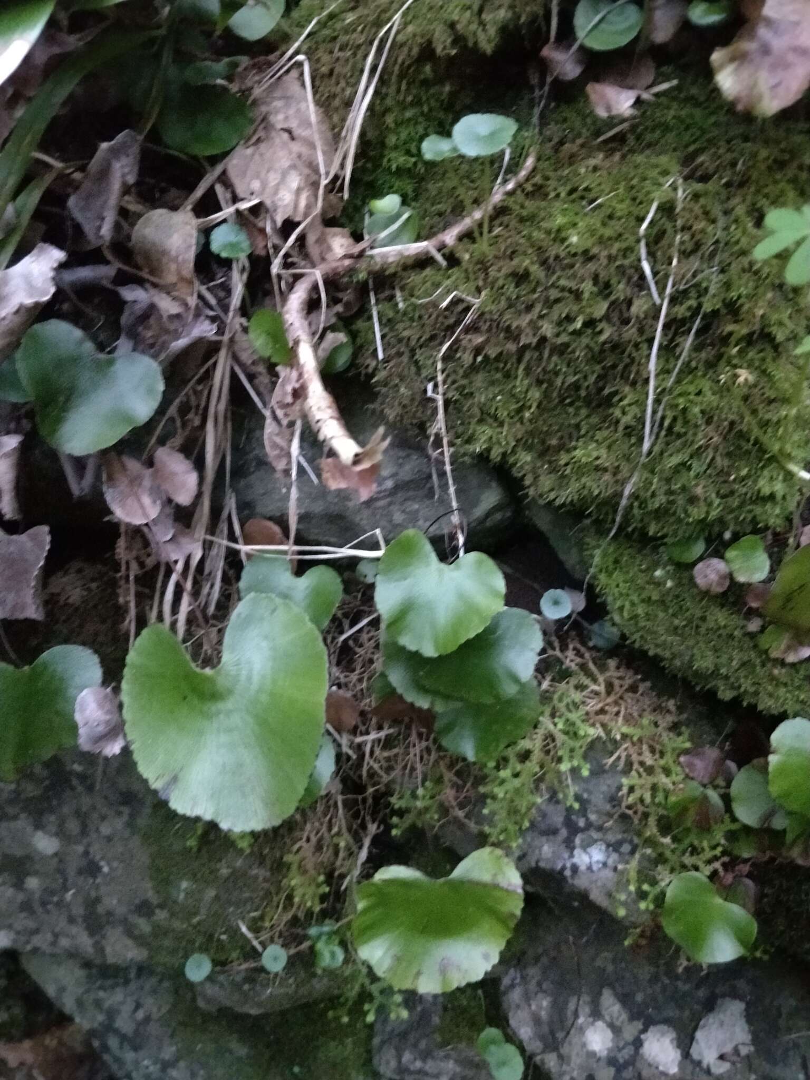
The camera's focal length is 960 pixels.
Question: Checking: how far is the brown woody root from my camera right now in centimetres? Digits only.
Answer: 32.4

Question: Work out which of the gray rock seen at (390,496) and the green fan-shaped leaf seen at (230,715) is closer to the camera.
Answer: green fan-shaped leaf

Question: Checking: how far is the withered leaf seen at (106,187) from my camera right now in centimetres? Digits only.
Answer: 31.3

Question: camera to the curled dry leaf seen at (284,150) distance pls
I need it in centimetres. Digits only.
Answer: 33.0

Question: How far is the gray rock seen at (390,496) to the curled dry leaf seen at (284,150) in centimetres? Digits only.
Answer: 12.4

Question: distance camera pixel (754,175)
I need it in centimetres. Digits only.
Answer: 28.8

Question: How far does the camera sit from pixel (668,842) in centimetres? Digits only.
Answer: 30.3

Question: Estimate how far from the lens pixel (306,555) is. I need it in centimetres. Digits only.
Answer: 33.0

